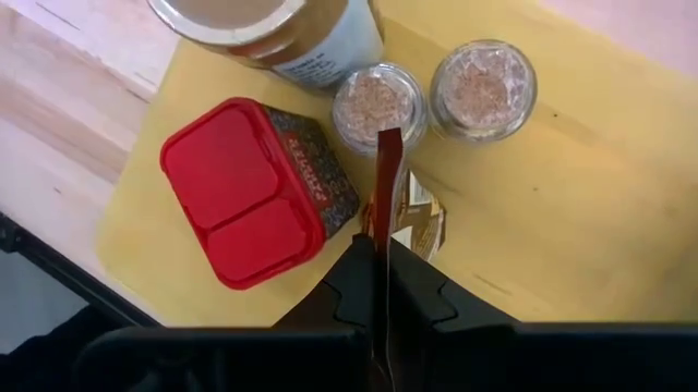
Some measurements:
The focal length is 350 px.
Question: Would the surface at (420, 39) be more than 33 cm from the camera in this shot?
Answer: No

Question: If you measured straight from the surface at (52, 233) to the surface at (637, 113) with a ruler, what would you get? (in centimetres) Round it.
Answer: 37 cm

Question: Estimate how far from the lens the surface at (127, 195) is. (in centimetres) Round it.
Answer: 24 cm

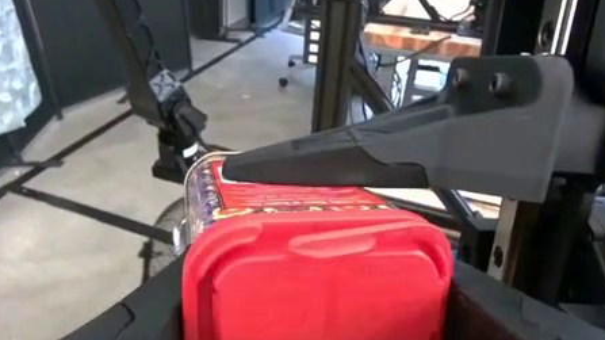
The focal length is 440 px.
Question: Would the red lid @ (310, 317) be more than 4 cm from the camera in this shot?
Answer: Yes

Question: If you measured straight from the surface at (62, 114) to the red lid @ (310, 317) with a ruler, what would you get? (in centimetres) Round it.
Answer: 302 cm

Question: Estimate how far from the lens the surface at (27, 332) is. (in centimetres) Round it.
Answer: 137 cm

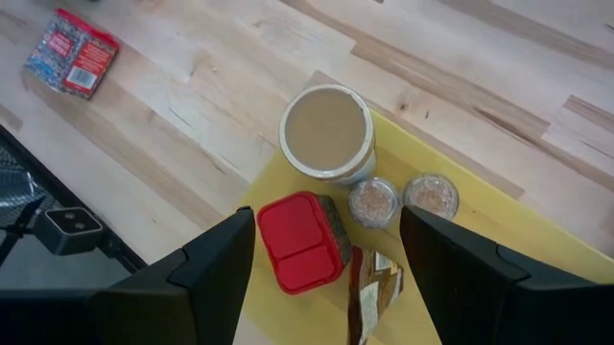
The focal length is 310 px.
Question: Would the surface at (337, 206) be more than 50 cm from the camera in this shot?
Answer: No

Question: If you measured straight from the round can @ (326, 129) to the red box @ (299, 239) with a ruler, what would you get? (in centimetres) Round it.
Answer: 8 cm

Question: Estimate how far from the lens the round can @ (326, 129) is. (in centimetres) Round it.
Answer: 19 cm

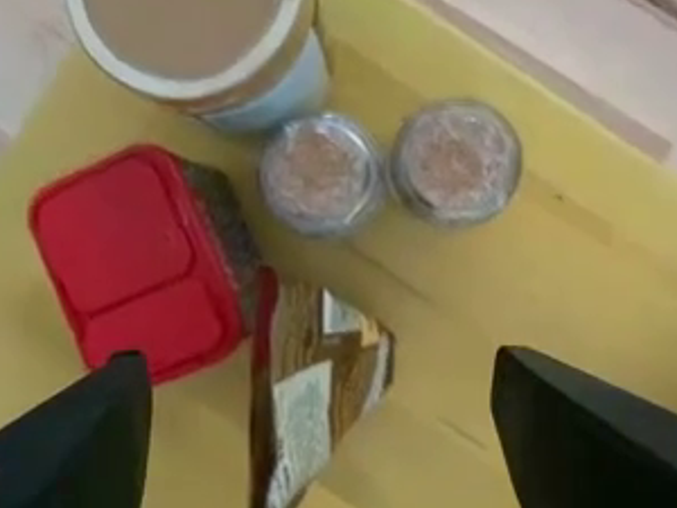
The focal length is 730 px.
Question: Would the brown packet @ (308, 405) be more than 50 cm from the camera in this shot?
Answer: No

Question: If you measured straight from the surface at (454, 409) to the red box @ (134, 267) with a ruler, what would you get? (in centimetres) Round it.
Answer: 14 cm

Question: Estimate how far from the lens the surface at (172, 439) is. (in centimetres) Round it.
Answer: 29 cm

